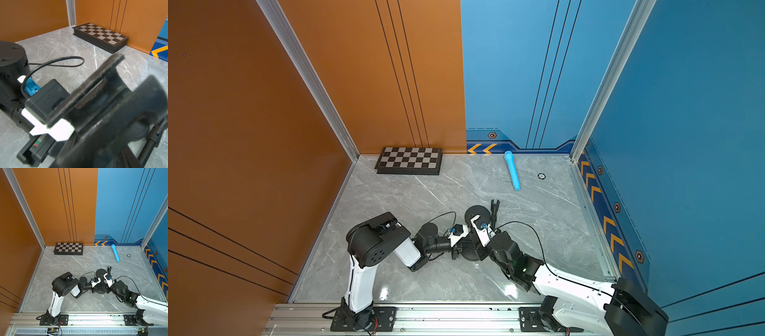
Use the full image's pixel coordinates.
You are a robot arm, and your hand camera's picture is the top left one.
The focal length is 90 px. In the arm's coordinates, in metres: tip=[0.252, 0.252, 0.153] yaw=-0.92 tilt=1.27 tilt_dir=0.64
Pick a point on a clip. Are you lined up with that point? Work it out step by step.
Clip: at (153, 138)
Spot straight below the gripper: (93, 161)
Offset right in the picture ≈ 0.129 m
Offset up in the picture ≈ 0.035 m
Picture right, in the arm's axes = (cos(yaw), sin(yaw)) = (cos(-0.92), sin(-0.92)) = (0.606, -0.796)
Picture up, in the arm's axes = (-sin(yaw), cos(yaw)) = (0.796, 0.606)
Move = offset right · picture right + offset up · picture up = 0.129 · (0.606, -0.796) + 0.035 · (0.796, 0.606) = (0.106, -0.081) m
Goal = tip + move = (0.252, 0.252) + (0.106, -0.081) = (0.358, 0.171) m
Distance to move = √(0.106² + (-0.081)²) = 0.133 m
Lined up (within 0.02 m)? 0.133 ≥ 0.02, so no
